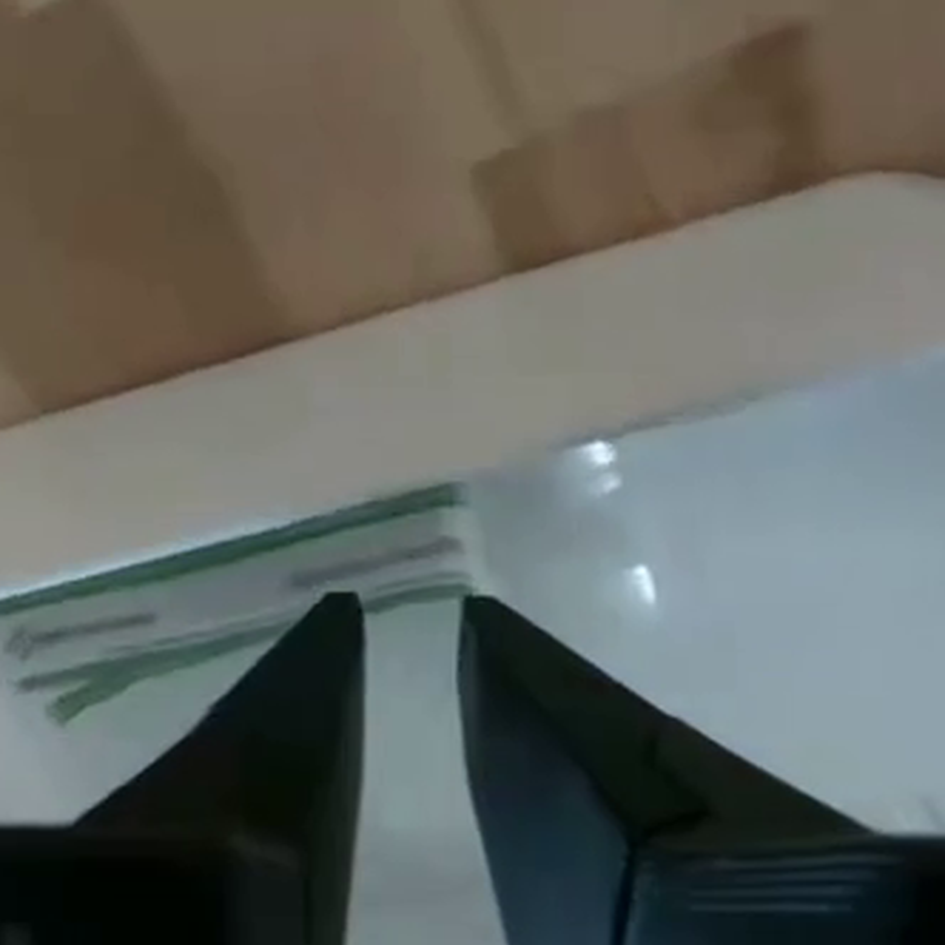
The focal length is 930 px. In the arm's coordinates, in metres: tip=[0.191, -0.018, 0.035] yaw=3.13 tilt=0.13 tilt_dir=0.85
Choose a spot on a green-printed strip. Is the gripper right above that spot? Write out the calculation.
Green-printed strip: pixel (237, 582)
Spot straight below the gripper: (429, 511)
Offset right in the image ≈ -0.030 m
Offset up in the image ≈ -0.011 m
Image right, in the arm's axes = (cos(yaw), sin(yaw)) = (cos(3.13), sin(3.13)) = (-1.000, 0.012)
Image up, in the arm's axes = (-sin(yaw), cos(yaw)) = (-0.012, -1.000)
Move = offset right · image right + offset up · image up = -0.030 · (-1.000, 0.012) + (-0.011) · (-0.012, -1.000) = (0.030, 0.011) m
Target = tip + move = (0.191, -0.018) + (0.030, 0.011) = (0.221, -0.007) m
Length of the move = √(0.030² + 0.011²) = 0.032 m
Lined up (within 0.02 m)? 0.032 ≥ 0.02, so no
